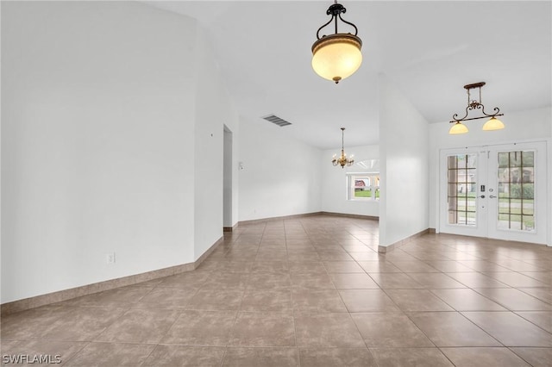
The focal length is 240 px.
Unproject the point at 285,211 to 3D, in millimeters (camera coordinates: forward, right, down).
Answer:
(8523, 360, 1017)

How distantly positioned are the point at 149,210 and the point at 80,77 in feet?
5.38

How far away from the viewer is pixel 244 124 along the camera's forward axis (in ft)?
23.3

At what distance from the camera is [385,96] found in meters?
4.06

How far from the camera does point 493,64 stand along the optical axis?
3430mm

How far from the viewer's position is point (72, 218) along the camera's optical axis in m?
2.49

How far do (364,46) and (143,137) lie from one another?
318 centimetres

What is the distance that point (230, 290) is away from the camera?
2623 millimetres

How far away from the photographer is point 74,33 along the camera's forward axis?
255cm

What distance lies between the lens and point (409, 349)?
166 cm

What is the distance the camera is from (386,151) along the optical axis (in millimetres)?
4090

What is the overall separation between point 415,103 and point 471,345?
15.5 ft

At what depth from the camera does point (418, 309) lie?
7.28ft

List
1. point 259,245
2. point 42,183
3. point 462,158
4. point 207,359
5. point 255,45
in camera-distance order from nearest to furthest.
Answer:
point 207,359 < point 42,183 < point 255,45 < point 259,245 < point 462,158

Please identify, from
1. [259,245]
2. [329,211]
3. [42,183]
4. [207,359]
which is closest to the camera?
[207,359]

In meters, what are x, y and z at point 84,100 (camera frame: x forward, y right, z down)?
(2.57, -2.10, -0.91)

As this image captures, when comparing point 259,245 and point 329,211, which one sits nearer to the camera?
point 259,245

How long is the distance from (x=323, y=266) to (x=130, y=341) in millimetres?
2441

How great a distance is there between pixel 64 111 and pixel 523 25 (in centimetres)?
514

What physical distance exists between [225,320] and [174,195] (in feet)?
5.60

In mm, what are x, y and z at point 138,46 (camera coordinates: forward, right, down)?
(2887, -1690, -1690)

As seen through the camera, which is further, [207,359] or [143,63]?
[143,63]

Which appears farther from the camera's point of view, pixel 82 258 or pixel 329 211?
pixel 329 211
